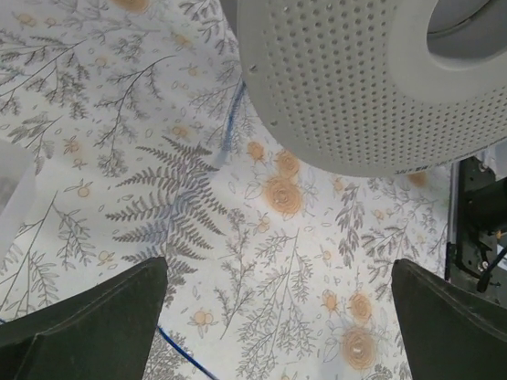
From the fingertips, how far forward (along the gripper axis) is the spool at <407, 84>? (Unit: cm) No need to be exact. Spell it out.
six centimetres
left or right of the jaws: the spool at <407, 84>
right
